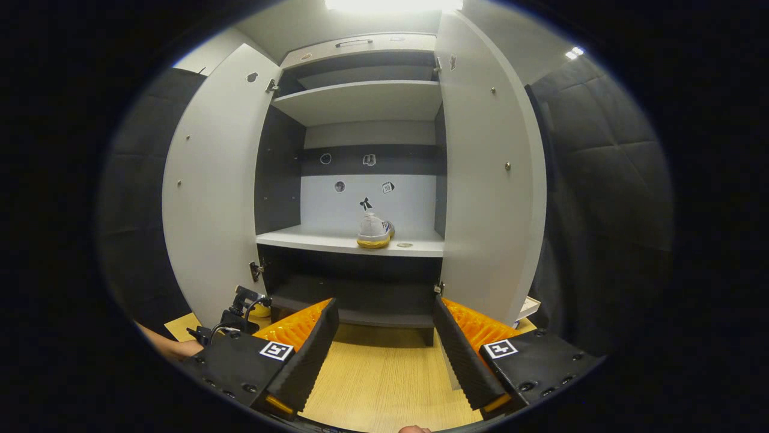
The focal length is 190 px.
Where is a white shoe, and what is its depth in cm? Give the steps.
Location: (377, 230)
Endpoints: (360, 226), (389, 239)
Span in the image = sqrt((389 - 360)^2 + (239 - 226)^2) = 32 px
Actual span: about 6.6 cm
Distance from the camera = focal length * actual span / span in the image = 190 * 6.6 / 32 = 39.2 cm
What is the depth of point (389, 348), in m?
0.39
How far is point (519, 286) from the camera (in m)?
0.12
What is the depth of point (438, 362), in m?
0.32
